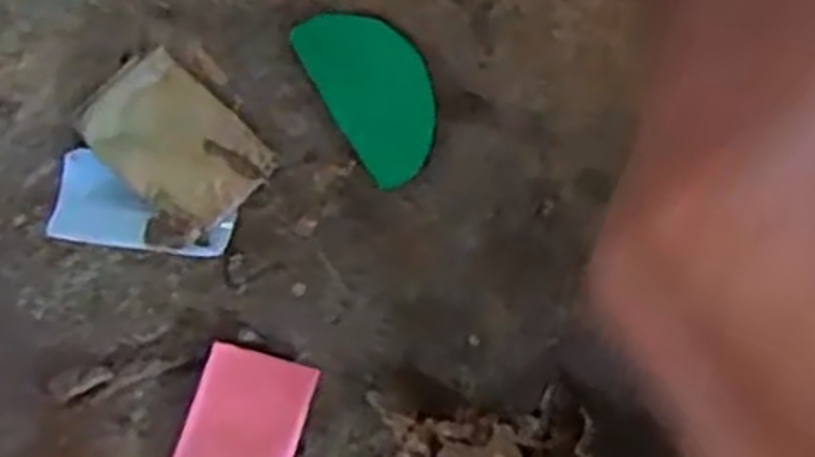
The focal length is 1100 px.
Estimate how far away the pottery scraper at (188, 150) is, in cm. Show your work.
Endpoints: (108, 80), (241, 207)
Physical size ≈ 8.0 cm
Size in the image = √((241 − 108)² + (207 − 80)²) = 184 px
Depth = focal length × physical size / size in the image = 1100 × 8.0 / 184 = 47.8 cm
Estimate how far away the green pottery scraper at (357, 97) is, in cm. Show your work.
Endpoints: (315, 14), (411, 180)
Physical size ≈ 8.6 cm
Size in the image = √((411 − 315)² + (180 − 14)²) = 192 px
Depth = focal length × physical size / size in the image = 1100 × 8.6 / 192 = 49.3 cm
